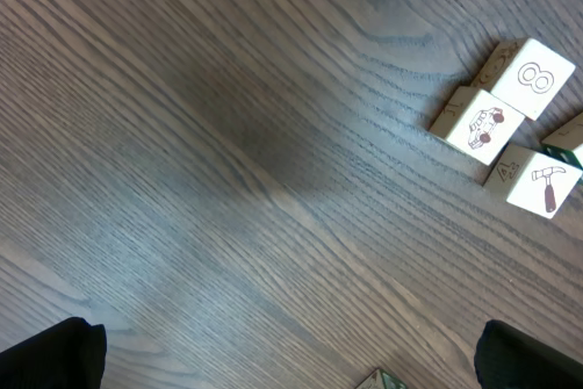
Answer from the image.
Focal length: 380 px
Input: From the camera's view, does the hammer cube at (533, 179) add to the count of things on the gripper's right side?
Output: Yes
Input: If this photo were placed immediately to the left of another photo, would the pale cube at (525, 73) be closer to the join than to this photo's outer edge?
Output: Yes
